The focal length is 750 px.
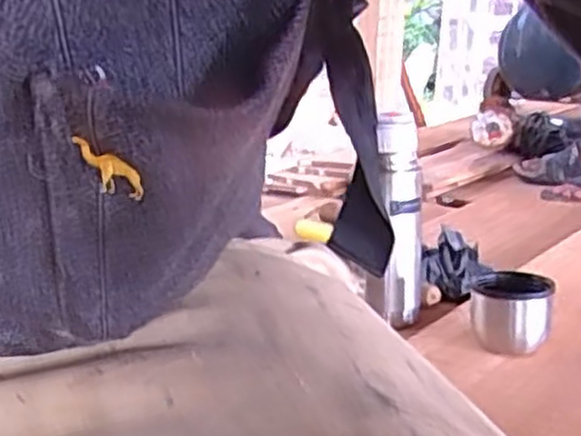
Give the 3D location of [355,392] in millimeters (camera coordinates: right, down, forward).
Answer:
(22, 60, 256)

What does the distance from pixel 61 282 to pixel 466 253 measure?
0.613 meters

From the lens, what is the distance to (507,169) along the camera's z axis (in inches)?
68.20

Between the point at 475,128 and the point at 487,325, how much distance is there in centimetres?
134.0

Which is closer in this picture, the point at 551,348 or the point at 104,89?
the point at 104,89

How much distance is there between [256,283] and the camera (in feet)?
1.036

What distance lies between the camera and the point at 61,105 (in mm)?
185

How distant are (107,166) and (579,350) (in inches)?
20.35

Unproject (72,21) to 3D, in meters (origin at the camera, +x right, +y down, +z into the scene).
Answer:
(-0.051, -0.046, 0.175)

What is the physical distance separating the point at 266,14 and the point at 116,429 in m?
0.141

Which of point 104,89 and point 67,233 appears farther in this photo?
point 67,233

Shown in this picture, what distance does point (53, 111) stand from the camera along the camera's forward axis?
0.186 m

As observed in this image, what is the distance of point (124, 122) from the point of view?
18.5 centimetres

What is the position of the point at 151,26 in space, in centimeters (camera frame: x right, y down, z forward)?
(-3.5, -4.8, 18.7)

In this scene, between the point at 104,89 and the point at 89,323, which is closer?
the point at 104,89

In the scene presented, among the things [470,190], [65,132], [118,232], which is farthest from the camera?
[470,190]

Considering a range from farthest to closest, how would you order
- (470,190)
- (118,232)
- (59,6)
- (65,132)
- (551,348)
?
(470,190)
(551,348)
(118,232)
(65,132)
(59,6)

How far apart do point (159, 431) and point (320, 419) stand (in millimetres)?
53

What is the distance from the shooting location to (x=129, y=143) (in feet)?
0.623

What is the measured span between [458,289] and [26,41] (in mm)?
632

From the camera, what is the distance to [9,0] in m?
0.168

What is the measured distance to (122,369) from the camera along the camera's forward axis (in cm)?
25.7

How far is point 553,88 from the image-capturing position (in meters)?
2.381
